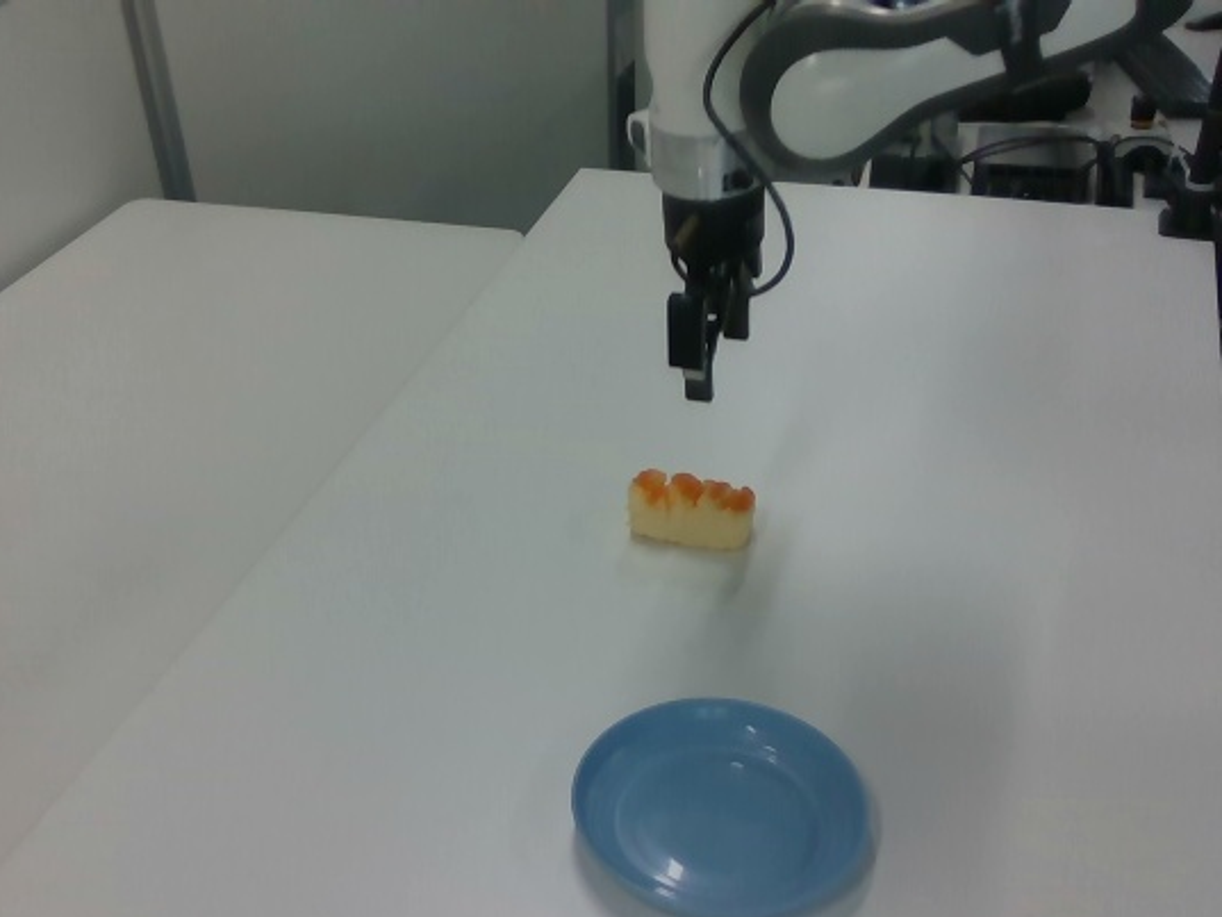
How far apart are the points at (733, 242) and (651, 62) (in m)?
0.145
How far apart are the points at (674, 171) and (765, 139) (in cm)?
12.1
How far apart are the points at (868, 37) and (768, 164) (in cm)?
17.9
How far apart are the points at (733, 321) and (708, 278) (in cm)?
12.0
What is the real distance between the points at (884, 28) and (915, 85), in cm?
3.8
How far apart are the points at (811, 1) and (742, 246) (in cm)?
20.0
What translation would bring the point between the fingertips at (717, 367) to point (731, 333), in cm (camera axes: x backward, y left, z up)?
-2.7, -1.6, 3.2
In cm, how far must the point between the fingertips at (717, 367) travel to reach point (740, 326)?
4.6
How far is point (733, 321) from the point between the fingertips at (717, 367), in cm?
4.7
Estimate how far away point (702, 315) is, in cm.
102.5
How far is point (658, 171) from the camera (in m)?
1.000
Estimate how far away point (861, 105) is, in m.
0.831
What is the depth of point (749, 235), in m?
1.022
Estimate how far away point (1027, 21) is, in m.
0.797
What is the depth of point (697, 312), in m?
1.021
